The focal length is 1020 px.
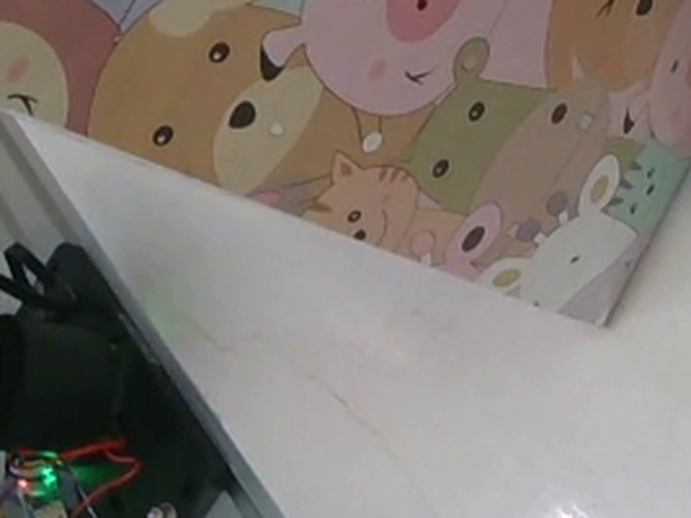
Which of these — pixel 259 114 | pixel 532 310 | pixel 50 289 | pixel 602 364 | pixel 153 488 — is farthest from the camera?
pixel 50 289

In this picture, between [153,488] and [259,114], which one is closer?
[259,114]

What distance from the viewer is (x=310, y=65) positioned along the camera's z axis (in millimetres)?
221

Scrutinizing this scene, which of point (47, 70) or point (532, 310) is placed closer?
point (47, 70)

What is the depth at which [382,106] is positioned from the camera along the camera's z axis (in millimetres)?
239

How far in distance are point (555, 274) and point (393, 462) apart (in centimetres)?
13.1

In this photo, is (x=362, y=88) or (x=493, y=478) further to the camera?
(x=493, y=478)

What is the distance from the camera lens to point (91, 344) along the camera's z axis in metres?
0.507

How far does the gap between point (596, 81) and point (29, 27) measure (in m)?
0.156

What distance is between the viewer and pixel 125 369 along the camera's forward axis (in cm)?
51.8

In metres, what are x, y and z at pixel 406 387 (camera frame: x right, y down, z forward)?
(0.025, 0.051, 0.414)

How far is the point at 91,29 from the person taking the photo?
0.621 feet

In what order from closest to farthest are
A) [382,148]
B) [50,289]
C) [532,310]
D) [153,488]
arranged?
[382,148], [532,310], [153,488], [50,289]

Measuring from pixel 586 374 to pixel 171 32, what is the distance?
0.709 feet

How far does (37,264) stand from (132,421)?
4.35 inches

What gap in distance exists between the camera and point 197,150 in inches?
8.61

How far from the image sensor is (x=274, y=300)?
0.480 metres

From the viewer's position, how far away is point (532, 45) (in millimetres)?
254

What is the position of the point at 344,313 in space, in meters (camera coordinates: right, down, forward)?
(0.001, 0.023, 0.447)

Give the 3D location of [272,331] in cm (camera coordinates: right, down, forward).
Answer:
(-3.2, 3.2, 47.6)

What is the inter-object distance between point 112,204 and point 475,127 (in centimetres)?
37.1

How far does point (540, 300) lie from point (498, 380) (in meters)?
0.075

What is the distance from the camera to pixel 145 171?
577 mm
